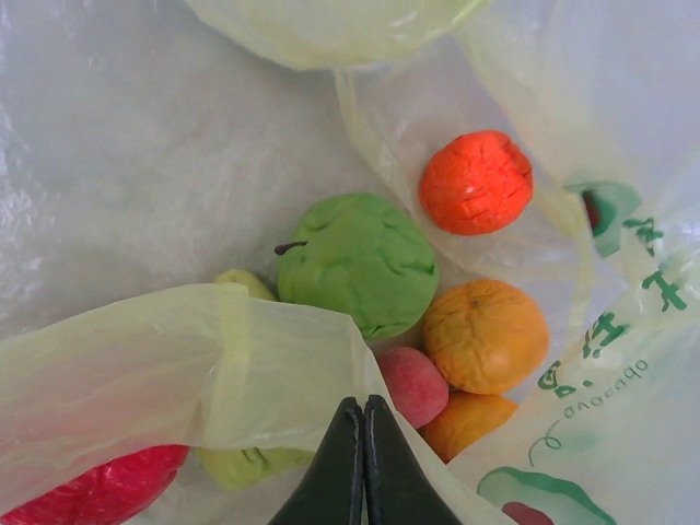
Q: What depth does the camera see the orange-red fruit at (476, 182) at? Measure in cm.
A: 24 cm
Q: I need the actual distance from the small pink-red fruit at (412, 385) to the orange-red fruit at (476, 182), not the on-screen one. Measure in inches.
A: 5 in
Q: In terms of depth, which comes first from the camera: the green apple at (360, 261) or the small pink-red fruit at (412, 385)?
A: the green apple
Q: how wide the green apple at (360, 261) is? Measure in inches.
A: 3 in
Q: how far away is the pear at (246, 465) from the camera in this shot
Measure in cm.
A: 18 cm
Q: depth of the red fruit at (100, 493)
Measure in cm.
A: 15 cm
